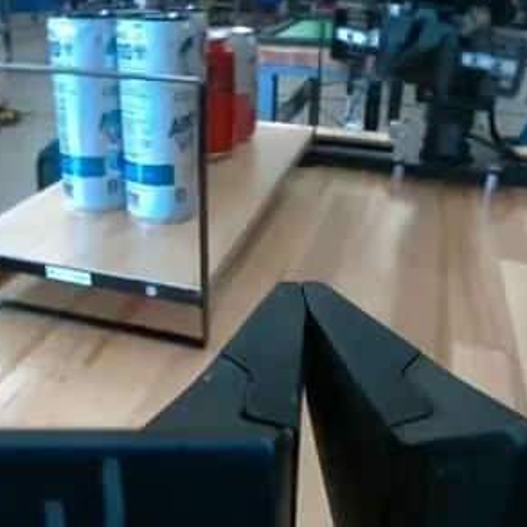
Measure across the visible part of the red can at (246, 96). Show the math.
True size ≈ 12.4 cm
Opposite edges: (243, 27), (249, 138)
Size in the image = √((249 - 243)² + (138 - 27)²) = 111 px
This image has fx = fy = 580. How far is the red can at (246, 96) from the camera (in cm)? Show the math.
Depth = focal length · true size / size in the image = 580 · 12.4 / 111 = 64.8 cm
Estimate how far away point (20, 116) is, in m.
4.161
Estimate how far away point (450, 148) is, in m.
0.698
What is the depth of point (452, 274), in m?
0.493
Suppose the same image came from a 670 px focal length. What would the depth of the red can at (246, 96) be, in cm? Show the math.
Depth = focal length · true size / size in the image = 670 · 12.4 / 111 = 74.8 cm
